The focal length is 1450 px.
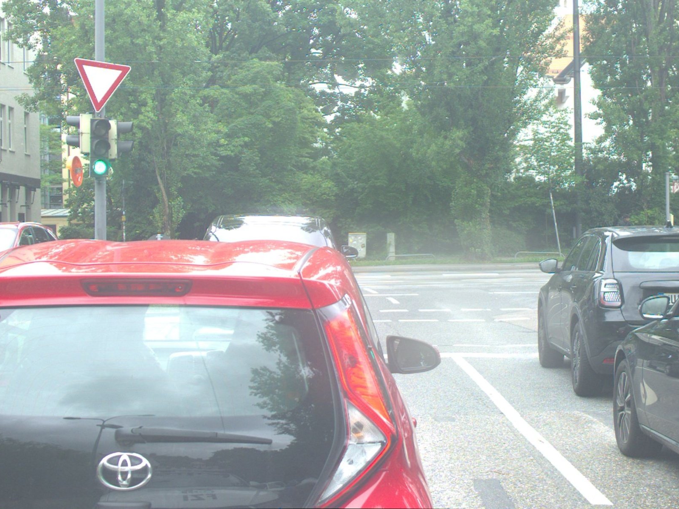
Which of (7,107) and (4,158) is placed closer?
(4,158)

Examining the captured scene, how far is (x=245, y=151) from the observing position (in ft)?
190

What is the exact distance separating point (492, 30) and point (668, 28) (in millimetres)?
14484

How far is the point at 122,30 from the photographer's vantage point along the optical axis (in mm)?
49727

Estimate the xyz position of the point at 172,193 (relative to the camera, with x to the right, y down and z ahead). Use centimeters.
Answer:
(-679, -248, 5898)

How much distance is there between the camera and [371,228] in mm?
59647

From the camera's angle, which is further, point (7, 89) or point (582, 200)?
point (7, 89)

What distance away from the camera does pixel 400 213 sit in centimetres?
6186

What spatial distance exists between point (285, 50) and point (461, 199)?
18489mm

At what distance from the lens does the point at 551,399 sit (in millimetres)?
12857

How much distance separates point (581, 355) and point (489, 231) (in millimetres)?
39734

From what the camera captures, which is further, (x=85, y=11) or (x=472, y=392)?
(x=85, y=11)

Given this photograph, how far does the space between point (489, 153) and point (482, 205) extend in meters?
1.92

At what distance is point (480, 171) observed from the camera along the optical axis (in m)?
52.9

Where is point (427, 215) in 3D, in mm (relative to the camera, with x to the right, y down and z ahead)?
(3570, -1594, 59219)

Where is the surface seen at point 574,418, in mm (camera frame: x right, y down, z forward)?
(1888, 1306, 11683)

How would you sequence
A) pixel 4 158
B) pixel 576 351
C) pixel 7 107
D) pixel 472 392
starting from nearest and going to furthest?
pixel 472 392, pixel 576 351, pixel 4 158, pixel 7 107

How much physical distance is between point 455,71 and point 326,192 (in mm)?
11674

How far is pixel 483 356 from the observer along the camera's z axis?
16766 mm

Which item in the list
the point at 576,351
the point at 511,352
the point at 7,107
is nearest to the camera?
the point at 576,351

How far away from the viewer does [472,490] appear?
8.50m

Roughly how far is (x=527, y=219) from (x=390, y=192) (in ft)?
19.7

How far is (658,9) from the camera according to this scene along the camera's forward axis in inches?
2370
